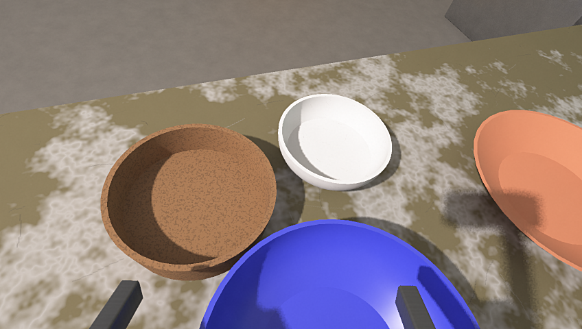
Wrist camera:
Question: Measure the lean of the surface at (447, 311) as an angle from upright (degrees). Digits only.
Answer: 17

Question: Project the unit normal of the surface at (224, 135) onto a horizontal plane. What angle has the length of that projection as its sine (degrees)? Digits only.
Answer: 84

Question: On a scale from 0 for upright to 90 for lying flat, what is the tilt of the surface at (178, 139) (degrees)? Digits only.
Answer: 5

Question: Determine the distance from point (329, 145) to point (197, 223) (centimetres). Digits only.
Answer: 12.2

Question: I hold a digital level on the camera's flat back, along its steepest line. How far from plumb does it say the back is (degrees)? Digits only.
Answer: 55

